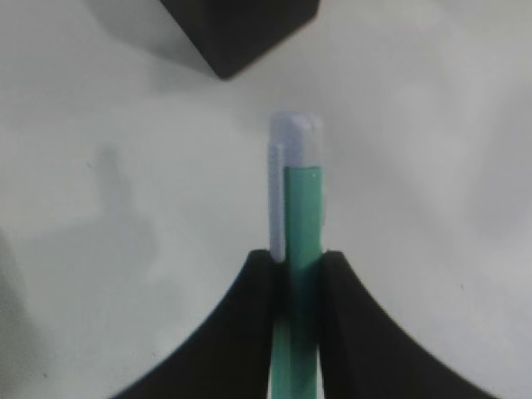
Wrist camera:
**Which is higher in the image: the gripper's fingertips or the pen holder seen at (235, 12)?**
The pen holder seen at (235, 12)

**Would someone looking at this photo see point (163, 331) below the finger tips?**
Yes

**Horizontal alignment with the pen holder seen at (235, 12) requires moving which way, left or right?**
Left

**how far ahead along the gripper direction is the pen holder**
4.2 inches

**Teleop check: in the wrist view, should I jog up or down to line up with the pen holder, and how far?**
Up 2.6 inches

